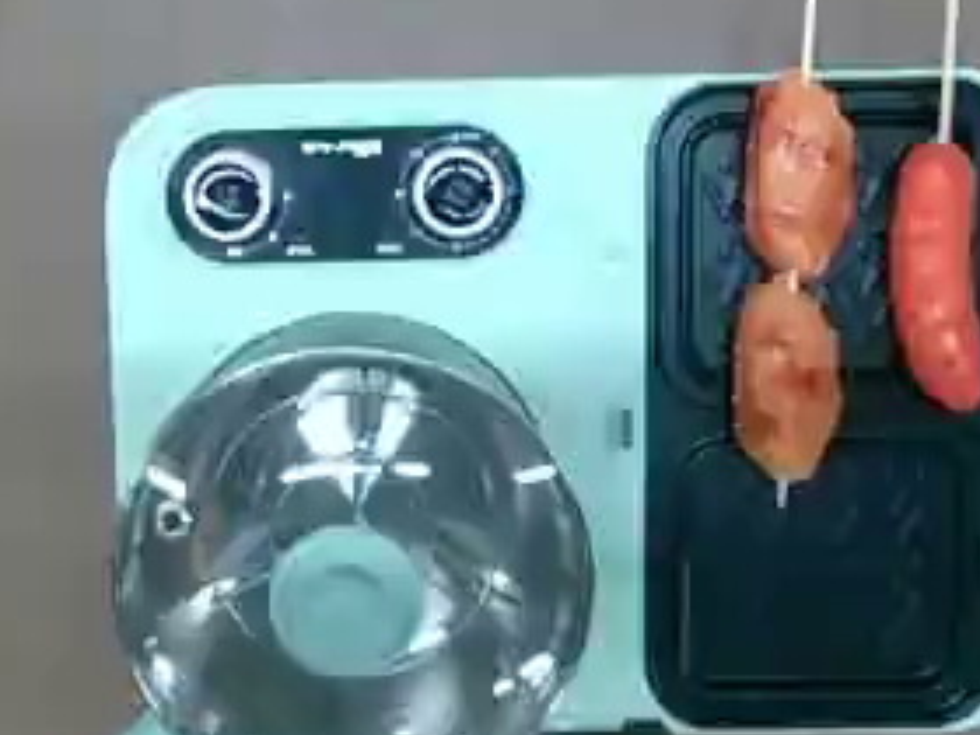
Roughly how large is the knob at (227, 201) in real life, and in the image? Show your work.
Real span ≈ 3.6 cm
Endpoints: (227, 148), (227, 243)
Span in pixels = 243 − 148 = 95 px
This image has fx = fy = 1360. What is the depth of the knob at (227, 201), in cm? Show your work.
Distance = focal length × real span / span in pixels = 1360 × 3.6 / 95 = 51.5 cm
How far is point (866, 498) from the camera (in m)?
0.518
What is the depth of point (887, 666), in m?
0.528
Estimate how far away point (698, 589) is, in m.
0.527
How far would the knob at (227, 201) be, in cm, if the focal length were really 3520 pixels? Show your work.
Distance = focal length × real span / span in pixels = 3520 × 3.6 / 95 = 133.4 cm
